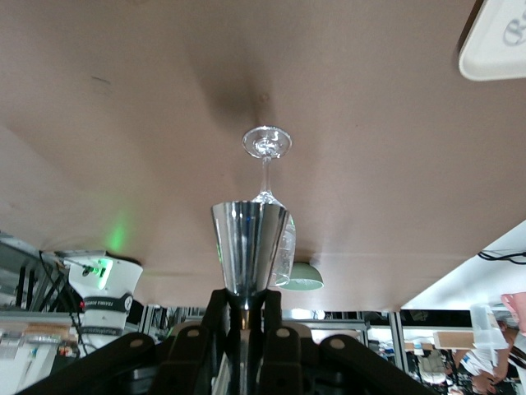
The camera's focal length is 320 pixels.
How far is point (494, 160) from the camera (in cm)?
47.2
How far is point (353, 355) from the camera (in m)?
0.104
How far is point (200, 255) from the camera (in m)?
0.888
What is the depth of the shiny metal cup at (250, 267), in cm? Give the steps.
Actual span ≈ 5.2 cm
Endpoints: (250, 202), (250, 309)
Span in pixels = 309 − 202 = 107 px
Depth = focal length × actual span ÷ span in pixels = 320 × 5.2 ÷ 107 = 15.6 cm
